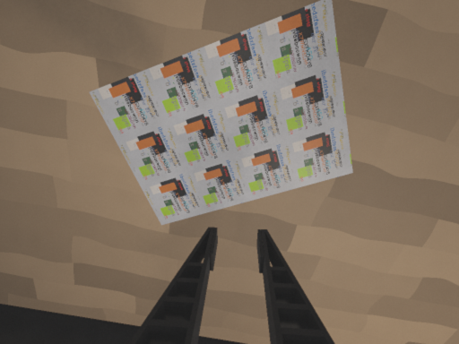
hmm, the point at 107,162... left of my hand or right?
It's left for the point at 107,162.
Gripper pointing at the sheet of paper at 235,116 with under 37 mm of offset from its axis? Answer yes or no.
No.
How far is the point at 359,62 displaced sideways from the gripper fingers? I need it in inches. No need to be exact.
Just about 5 in right.
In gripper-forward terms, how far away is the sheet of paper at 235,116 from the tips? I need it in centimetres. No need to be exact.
Approximately 17 cm.
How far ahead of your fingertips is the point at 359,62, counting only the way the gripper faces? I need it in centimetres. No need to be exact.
18 cm from the fingertips.
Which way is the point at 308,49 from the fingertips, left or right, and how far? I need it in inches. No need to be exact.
I'd say 3 in right.
